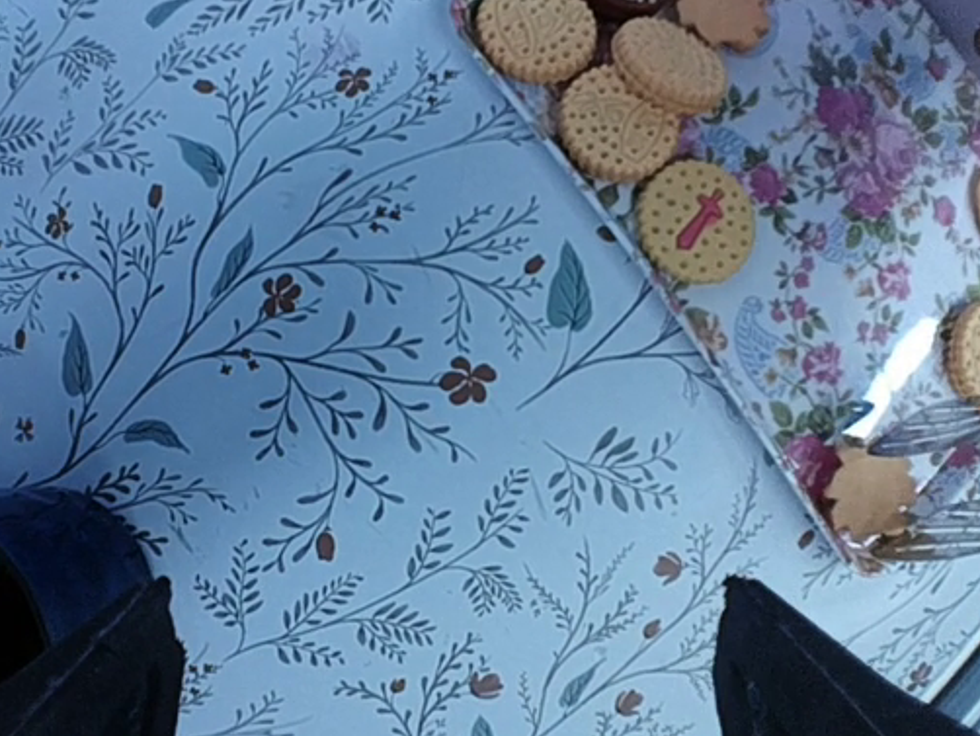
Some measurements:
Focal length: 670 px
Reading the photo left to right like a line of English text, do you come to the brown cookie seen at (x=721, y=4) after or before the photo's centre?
after
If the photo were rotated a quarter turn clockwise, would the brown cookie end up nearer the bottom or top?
bottom
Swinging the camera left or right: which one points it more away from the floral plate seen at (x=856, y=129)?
left
